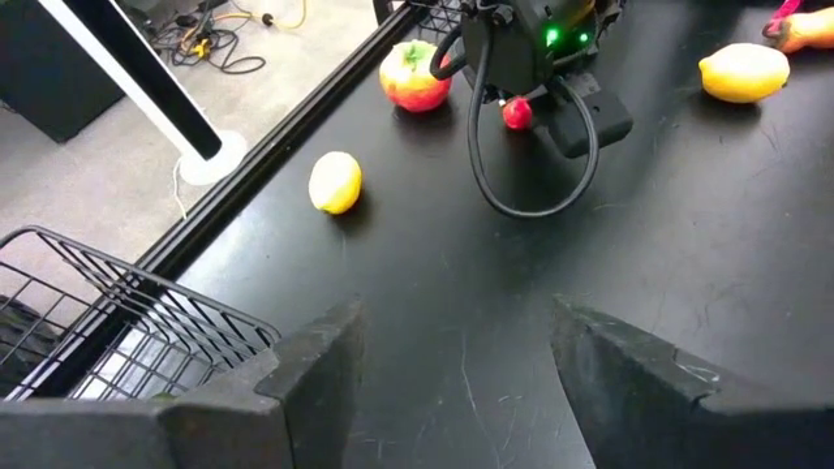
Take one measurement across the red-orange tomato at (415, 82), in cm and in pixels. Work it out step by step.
Actual size ≈ 7.7 cm
Edges: (399, 45), (428, 110)
Size in pixels = sqrt((428 - 399)^2 + (110 - 45)^2) = 71 px
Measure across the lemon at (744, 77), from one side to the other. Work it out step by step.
Actual size ≈ 5.5 cm
Edges: (744, 43), (744, 102)
Size in pixels = 102 - 43 = 59 px
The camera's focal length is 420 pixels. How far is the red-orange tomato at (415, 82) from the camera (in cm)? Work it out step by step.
Depth = focal length * actual size / size in pixels = 420 * 7.7 / 71 = 45.5 cm
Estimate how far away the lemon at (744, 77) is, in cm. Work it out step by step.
Depth = focal length * actual size / size in pixels = 420 * 5.5 / 59 = 39.2 cm
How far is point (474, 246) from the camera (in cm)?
38.3
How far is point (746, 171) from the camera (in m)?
0.371
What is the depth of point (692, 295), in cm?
32.2
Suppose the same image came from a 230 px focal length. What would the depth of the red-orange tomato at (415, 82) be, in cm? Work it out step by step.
Depth = focal length * actual size / size in pixels = 230 * 7.7 / 71 = 24.9 cm
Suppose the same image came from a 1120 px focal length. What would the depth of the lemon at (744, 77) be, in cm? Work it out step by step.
Depth = focal length * actual size / size in pixels = 1120 * 5.5 / 59 = 104.4 cm
